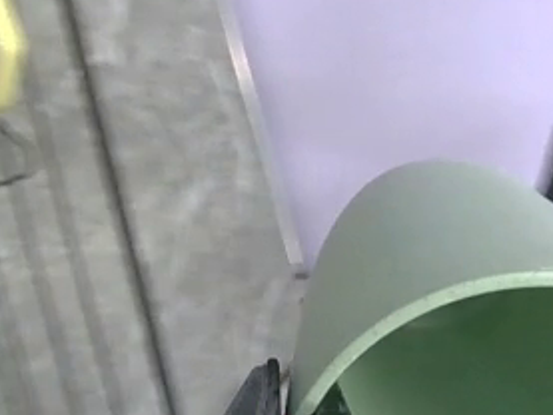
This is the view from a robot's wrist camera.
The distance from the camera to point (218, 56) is 78 centimetres.
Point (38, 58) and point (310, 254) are 40 centimetres apart.
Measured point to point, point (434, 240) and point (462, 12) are 67 centimetres apart.
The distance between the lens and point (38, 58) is 58 centimetres.
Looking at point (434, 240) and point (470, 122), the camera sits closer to point (434, 240).
